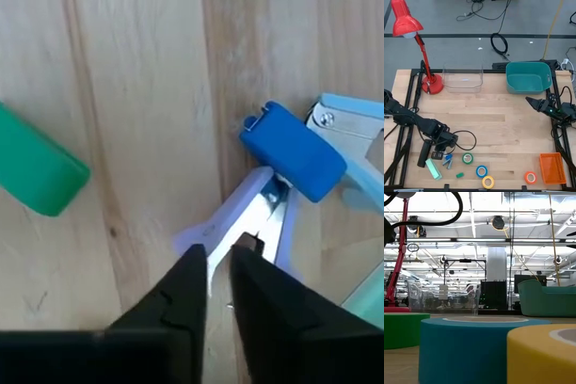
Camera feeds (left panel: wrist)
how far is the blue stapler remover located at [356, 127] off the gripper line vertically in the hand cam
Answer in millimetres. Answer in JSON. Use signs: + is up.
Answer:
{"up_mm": 35}
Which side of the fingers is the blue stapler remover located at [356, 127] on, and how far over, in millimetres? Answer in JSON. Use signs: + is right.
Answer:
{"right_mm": 55}
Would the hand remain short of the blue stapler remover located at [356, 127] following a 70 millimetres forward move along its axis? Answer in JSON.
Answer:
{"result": false}
